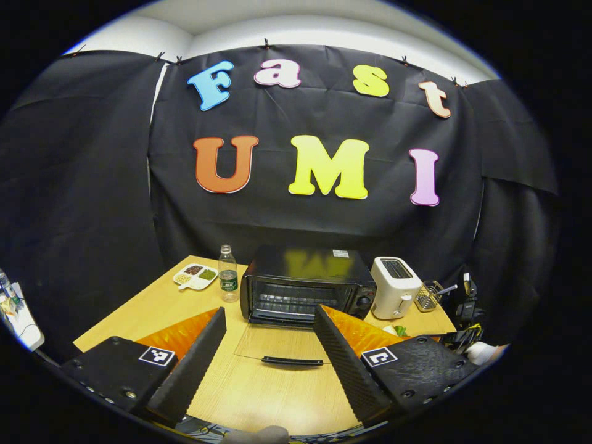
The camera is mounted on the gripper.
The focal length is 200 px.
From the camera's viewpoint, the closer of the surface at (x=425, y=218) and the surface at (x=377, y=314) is the surface at (x=377, y=314).
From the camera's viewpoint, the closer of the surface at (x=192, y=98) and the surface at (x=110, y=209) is the surface at (x=110, y=209).
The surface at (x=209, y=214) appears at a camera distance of 852 mm.
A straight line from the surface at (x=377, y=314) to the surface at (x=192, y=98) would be 1307 mm long.
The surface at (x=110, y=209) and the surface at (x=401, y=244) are 1356 mm apart.
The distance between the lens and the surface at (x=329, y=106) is 734 mm.
